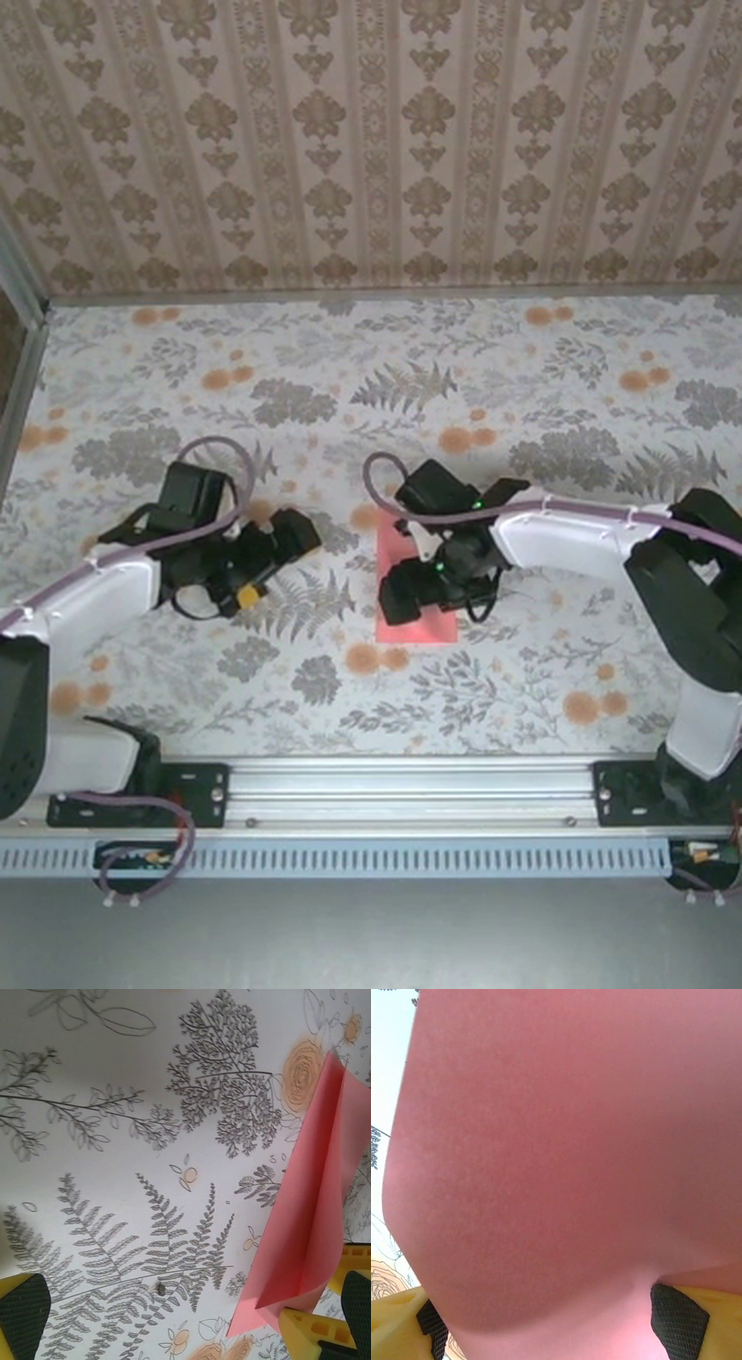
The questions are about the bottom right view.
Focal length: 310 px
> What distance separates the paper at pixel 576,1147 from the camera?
0.08 m
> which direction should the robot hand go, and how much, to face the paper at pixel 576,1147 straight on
right 0.00 m / up 0.05 m
